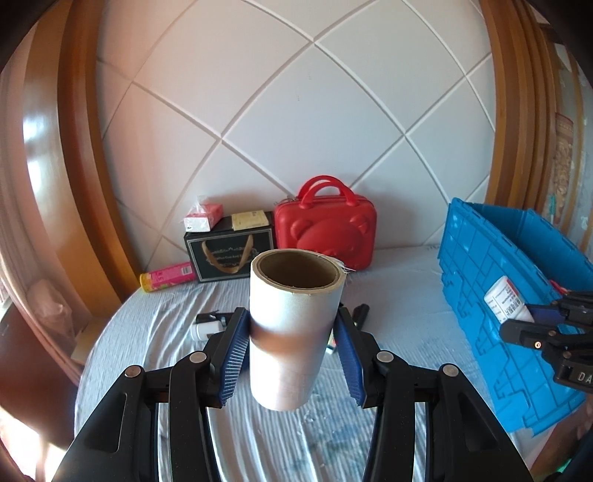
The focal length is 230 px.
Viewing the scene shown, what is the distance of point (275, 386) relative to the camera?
0.114m

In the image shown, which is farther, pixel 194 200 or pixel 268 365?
pixel 194 200

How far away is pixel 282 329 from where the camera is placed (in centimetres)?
9.4

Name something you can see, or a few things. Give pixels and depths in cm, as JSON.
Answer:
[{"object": "roll", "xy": [292, 334], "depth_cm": 9.5}]

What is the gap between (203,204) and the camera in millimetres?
640

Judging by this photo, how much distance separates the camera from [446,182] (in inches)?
28.65

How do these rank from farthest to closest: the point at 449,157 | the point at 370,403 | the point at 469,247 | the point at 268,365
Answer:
the point at 449,157 > the point at 469,247 > the point at 268,365 > the point at 370,403

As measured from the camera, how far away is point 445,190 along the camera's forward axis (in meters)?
0.744

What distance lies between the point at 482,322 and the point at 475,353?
95 mm

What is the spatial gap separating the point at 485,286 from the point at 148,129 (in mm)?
1029

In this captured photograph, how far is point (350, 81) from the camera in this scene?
1.761 ft

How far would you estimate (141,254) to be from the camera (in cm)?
81.6

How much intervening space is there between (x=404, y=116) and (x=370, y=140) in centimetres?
16.1

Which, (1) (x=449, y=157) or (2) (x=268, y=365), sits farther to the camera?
(1) (x=449, y=157)

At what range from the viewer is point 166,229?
2.515ft

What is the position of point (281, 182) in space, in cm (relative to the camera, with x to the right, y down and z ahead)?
(-3.6, -23.0, 71.2)

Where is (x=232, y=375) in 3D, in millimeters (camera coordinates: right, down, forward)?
(-26, 51, 84)

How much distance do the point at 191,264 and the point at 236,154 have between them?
392 millimetres
